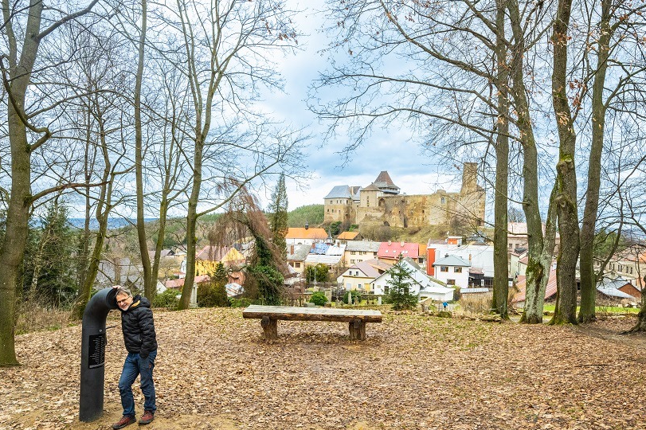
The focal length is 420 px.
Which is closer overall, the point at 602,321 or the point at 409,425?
the point at 409,425

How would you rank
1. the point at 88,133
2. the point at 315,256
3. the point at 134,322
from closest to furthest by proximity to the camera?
the point at 134,322 < the point at 88,133 < the point at 315,256

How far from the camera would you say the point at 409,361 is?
6740 mm

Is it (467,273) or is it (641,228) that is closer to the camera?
(641,228)

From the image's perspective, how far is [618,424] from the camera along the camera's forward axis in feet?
12.6

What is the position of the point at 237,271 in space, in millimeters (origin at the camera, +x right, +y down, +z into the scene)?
(-3472, 2298, 17000)

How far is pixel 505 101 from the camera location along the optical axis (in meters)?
9.31

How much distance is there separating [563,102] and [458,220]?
3.86m

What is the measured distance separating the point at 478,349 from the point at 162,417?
17.7 ft

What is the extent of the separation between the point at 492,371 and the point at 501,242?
5825 millimetres

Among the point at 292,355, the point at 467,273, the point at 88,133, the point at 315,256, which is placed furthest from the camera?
the point at 315,256

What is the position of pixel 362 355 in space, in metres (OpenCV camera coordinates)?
(0.65, 2.38, 7.08)

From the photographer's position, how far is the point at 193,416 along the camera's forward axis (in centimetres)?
428

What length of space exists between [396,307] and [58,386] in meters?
9.38

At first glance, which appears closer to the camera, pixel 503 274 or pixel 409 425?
pixel 409 425

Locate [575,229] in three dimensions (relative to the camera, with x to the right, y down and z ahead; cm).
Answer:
(559, 34, 947)

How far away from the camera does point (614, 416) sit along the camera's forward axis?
3.99 meters

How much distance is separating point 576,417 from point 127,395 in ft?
14.1

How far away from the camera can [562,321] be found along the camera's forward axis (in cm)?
958

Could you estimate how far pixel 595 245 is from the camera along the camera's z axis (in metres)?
12.7

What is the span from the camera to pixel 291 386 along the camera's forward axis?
5.42m

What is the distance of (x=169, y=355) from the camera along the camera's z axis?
6848mm

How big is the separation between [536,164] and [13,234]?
10.2 m
